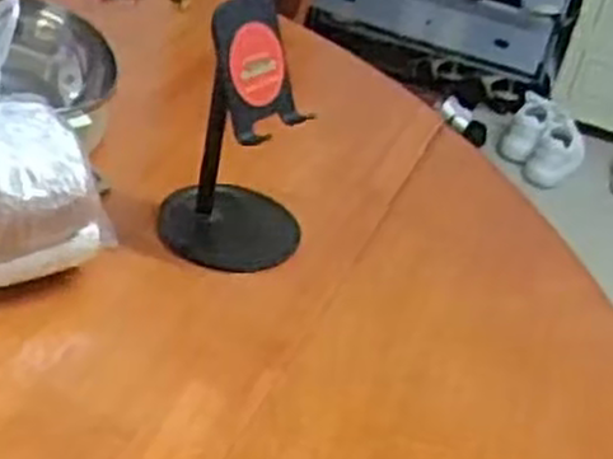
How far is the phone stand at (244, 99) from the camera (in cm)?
61.4
